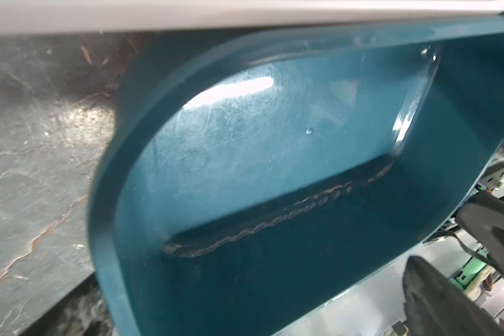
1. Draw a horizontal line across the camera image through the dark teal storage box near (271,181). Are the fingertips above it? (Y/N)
N.
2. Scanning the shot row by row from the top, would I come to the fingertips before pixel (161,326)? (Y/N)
Y.
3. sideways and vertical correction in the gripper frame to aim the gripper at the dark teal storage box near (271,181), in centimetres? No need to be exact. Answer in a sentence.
The alignment correction needed for the dark teal storage box near (271,181) in the gripper's frame is 1 centimetre to the right and 3 centimetres down.
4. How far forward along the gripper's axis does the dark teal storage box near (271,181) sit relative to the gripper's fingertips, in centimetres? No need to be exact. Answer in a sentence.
Along the gripper's pointing direction, the dark teal storage box near (271,181) lies ahead of the fingertips by 10 centimetres.
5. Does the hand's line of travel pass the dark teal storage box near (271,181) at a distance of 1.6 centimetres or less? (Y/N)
N
